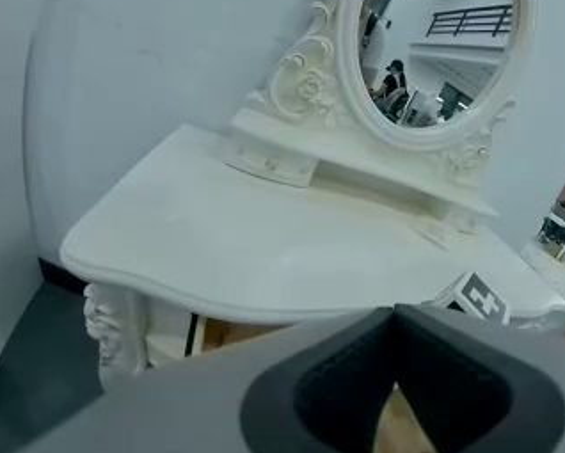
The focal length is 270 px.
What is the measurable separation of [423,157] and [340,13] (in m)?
0.427

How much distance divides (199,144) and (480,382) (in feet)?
2.012

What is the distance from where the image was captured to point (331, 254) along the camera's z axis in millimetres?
419

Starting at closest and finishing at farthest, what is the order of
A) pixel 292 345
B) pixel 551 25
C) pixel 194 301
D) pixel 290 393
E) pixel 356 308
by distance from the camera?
pixel 290 393 → pixel 292 345 → pixel 194 301 → pixel 356 308 → pixel 551 25

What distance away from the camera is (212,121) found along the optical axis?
2.129ft

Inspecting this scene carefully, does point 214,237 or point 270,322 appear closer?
point 270,322

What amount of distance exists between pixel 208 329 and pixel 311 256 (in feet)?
0.594

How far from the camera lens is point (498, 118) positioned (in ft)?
1.816

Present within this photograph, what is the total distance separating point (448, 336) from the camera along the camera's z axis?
0.241 feet

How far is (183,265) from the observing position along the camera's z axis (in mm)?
327

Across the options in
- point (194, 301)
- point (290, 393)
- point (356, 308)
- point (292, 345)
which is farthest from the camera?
point (356, 308)

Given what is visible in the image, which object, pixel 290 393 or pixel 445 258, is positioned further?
pixel 445 258

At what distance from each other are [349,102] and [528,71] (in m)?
0.579

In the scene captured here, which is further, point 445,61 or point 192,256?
point 445,61

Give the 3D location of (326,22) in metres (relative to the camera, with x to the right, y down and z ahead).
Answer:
(0.061, -0.421, 0.464)

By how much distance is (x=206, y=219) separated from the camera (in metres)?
0.404

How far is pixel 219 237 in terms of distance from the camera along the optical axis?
383 mm

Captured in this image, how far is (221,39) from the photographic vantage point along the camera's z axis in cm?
54.6

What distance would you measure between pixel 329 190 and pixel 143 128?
0.489 m

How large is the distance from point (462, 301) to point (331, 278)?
0.644 ft

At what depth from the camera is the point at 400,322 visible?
96 millimetres

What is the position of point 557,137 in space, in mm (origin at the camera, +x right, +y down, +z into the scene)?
(969, -296, 594)

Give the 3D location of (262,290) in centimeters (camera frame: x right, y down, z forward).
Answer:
(-2.5, 7.4, 33.0)
